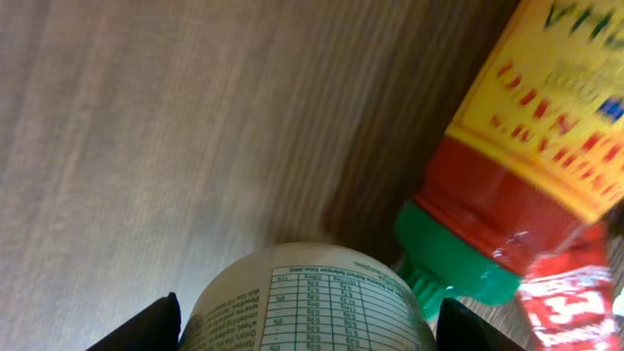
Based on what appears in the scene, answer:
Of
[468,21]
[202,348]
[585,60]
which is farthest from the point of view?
[468,21]

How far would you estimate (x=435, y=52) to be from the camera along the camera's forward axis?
13.1cm

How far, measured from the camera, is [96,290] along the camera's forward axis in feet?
0.486

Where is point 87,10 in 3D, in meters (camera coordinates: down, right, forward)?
(-0.062, -0.084, 0.137)

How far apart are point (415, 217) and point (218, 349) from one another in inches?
2.77

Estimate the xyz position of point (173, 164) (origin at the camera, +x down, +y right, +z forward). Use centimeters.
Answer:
(-0.4, -5.3, 14.1)

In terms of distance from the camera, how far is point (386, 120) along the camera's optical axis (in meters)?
0.134

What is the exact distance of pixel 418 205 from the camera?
11.5 centimetres

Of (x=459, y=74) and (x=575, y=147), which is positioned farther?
(x=459, y=74)

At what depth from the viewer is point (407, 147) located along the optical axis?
13.5cm

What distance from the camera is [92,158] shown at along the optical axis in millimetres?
142

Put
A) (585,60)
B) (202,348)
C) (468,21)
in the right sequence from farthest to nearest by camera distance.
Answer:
(468,21) > (585,60) > (202,348)

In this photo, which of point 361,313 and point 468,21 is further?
point 468,21

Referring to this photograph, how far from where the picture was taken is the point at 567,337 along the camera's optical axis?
13.1 cm

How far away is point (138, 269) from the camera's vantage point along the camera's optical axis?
146mm

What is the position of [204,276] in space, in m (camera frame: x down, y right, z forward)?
(0.040, -0.042, 0.144)

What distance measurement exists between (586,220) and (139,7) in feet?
0.525

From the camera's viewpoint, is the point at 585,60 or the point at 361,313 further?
the point at 585,60

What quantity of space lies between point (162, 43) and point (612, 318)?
191 millimetres

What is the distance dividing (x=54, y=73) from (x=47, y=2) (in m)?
0.026

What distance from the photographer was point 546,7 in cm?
10.0

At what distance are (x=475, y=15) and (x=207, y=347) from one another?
131mm

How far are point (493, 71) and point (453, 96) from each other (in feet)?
0.076
